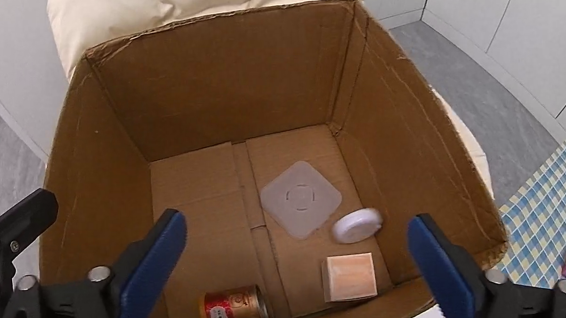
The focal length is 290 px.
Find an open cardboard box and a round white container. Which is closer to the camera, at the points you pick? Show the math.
Open cardboard box: at (411, 100), depth ≈ 24.1 cm
Round white container: at (357, 225), depth ≈ 32.4 cm
Comparison: 24.1 < 32.4
Closer to the camera: open cardboard box
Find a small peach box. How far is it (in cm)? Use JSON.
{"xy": [350, 276], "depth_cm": 27.8}
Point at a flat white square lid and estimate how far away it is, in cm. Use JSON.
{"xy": [299, 198], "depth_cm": 35.0}
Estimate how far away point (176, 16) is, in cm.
40.9
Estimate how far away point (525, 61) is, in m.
0.964
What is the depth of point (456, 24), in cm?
123.6
